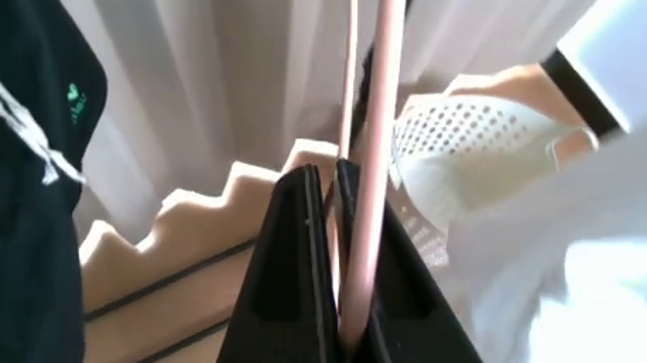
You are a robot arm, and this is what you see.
Input: Given the surface at [98, 213] and the surface at [173, 295], return the one farther from the camera.
Output: The surface at [173, 295].
Input: Given the surface at [188, 47] and the surface at [99, 260], return the one farther from the camera.
Output: The surface at [99, 260].
Input: Given the surface at [304, 199] and the surface at [45, 199], return the one farther from the camera.
Output: The surface at [45, 199].
Input: How far apart are the surface at [173, 295] and the surface at [98, 213] in real space, point to point?
Output: 29.8 centimetres.
Input: Depth to the surface at [318, 67], please.
Output: 106.8 centimetres.
Input: Now find how far the surface at [188, 47] is from the surface at [318, 67].
Output: 40.2 centimetres.
